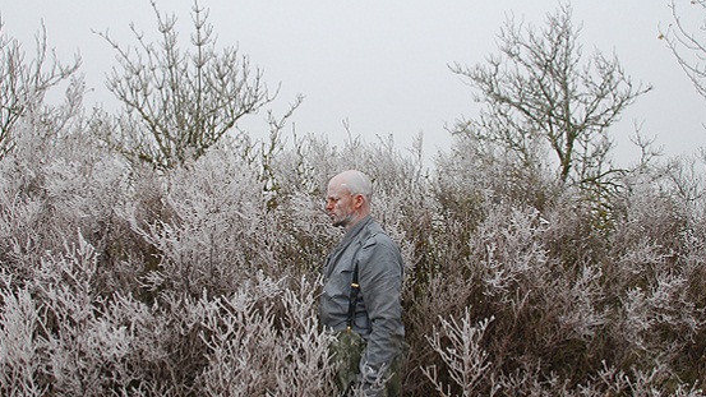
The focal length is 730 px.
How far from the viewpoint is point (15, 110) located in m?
10.1

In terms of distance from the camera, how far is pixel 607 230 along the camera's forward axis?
6.13 metres

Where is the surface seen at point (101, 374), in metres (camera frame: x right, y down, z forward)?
(-1.35, 0.95, 3.91)

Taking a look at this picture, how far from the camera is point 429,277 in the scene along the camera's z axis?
15.2ft

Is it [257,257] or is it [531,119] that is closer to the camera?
[257,257]

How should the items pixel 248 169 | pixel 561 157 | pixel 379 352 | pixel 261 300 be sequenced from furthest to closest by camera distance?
pixel 561 157, pixel 248 169, pixel 261 300, pixel 379 352

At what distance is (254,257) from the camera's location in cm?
468

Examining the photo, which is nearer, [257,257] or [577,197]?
[257,257]

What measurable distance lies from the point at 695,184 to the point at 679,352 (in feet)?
13.4

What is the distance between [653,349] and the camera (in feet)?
16.4

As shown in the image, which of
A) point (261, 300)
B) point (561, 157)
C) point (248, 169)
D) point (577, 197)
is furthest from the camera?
point (561, 157)

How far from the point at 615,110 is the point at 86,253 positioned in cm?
1323

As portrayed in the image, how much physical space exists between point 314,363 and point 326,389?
0.98 feet

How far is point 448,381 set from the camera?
446 centimetres

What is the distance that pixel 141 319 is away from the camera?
12.0 feet

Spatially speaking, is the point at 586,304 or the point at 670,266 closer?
the point at 586,304

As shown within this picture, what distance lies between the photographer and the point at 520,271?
14.5 feet

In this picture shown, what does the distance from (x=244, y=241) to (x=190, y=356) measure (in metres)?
0.94

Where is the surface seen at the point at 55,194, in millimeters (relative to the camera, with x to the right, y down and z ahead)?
(-1963, -25, 4826)

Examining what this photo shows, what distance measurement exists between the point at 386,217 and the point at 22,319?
2472 millimetres

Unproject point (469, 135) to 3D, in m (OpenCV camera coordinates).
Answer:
(1.23, -0.66, 7.85)

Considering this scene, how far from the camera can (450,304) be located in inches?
174

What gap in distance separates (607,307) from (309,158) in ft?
9.57
